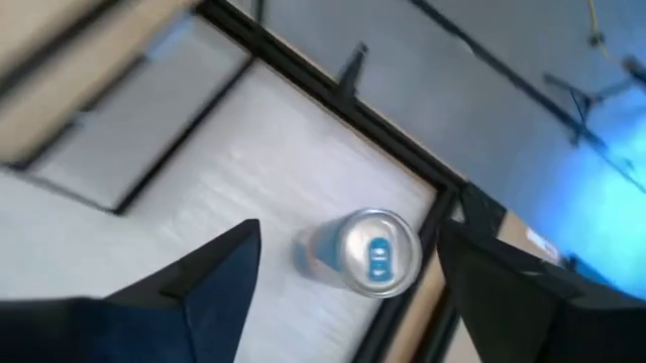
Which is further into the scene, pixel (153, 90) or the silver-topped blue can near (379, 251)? Pixel (153, 90)
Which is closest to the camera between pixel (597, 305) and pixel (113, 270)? Pixel (597, 305)
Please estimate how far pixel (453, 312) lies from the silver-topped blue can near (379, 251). 20.4 centimeters
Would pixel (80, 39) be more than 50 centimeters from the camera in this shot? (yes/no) No
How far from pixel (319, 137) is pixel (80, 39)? 24.5 centimeters
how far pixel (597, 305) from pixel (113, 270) 31.2 centimeters
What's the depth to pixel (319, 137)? 35.1 centimeters
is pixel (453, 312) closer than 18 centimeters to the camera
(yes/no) No
